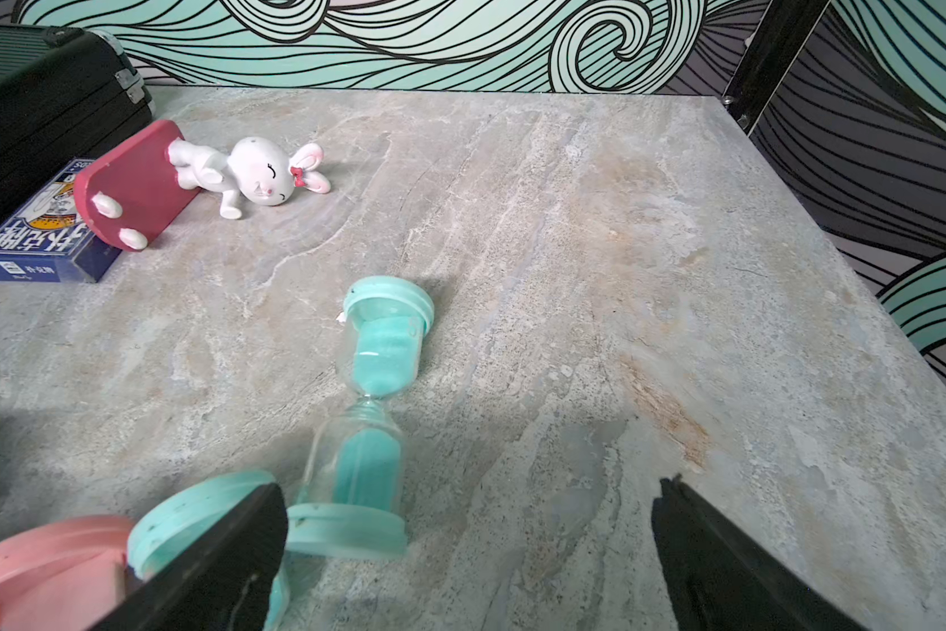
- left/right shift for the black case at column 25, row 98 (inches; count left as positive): 11
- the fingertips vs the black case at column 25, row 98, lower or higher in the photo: lower
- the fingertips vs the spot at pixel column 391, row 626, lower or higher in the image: higher
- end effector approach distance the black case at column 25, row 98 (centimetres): 20
